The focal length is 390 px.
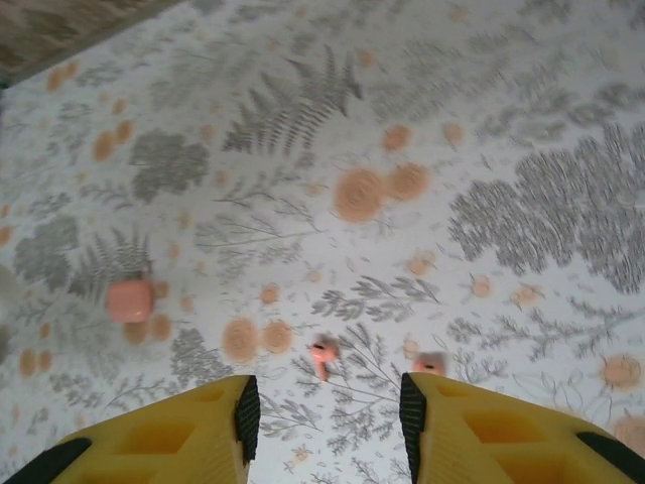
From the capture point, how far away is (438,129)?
0.306 meters

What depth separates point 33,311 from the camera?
0.529 meters

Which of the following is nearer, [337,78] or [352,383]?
[352,383]

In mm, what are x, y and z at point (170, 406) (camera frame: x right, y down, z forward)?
(-29, 31, 74)

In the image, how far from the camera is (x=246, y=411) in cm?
8.3

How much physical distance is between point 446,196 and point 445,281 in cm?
6.4

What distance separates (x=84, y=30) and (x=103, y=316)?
0.423 m

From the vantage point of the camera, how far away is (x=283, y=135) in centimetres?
37.4

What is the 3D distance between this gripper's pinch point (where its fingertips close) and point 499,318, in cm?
21.4

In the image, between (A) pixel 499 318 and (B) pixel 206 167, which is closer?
(A) pixel 499 318

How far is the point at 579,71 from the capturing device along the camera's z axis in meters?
0.266

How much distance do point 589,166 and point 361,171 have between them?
6.40 inches

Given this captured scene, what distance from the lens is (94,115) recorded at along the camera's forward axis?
0.520 meters

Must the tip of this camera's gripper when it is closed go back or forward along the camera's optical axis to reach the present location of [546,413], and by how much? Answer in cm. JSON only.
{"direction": "back", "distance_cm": 2.5}

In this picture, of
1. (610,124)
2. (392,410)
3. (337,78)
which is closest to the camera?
(610,124)

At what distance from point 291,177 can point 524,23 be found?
8.61 inches

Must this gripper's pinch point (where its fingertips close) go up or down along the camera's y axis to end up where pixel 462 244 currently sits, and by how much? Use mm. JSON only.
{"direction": "up", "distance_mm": 34}

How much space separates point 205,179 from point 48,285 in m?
0.292

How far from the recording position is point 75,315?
48.6cm

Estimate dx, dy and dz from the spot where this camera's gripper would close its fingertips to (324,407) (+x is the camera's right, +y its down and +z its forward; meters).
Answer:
(-0.002, 0.100, 0.227)

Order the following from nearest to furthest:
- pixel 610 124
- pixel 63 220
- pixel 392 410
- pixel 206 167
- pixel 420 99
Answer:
pixel 610 124 → pixel 392 410 → pixel 420 99 → pixel 206 167 → pixel 63 220

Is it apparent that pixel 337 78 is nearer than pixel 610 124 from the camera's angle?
No

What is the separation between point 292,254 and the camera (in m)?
0.352

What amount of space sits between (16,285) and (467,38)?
645 mm

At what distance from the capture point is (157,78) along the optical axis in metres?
0.469

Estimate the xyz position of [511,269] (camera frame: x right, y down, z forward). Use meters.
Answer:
(0.129, 0.019, 0.271)

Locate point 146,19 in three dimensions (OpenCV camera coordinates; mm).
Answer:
(-227, -282, 495)
